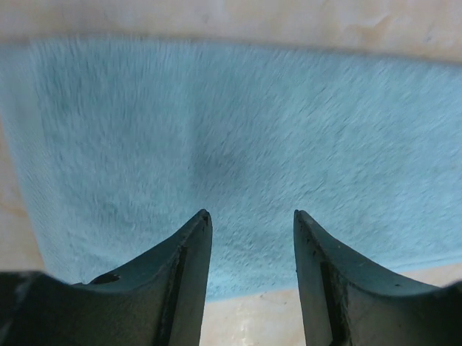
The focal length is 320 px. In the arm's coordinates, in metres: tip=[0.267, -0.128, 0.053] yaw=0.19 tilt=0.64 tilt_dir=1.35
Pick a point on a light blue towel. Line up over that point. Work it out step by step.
Light blue towel: at (162, 129)
Going straight down, the gripper lands at: (231, 190)
Error right in the image ≈ -0.037 m
Error up in the image ≈ 0.038 m
Image right, in the arm's axes = (cos(yaw), sin(yaw)) = (cos(0.19), sin(0.19)) = (0.982, 0.189)
Image up, in the arm's axes = (-sin(yaw), cos(yaw)) = (-0.189, 0.982)
Move = error right × image right + error up × image up = -0.037 × (0.982, 0.189) + 0.038 × (-0.189, 0.982) = (-0.044, 0.030) m
New position = tip + move = (0.267, -0.128) + (-0.044, 0.030) = (0.223, -0.098) m
Distance to move = √((-0.044)² + 0.030²) = 0.053 m
Lined up already (within 0.02 m)? 0.053 ≥ 0.02, so no
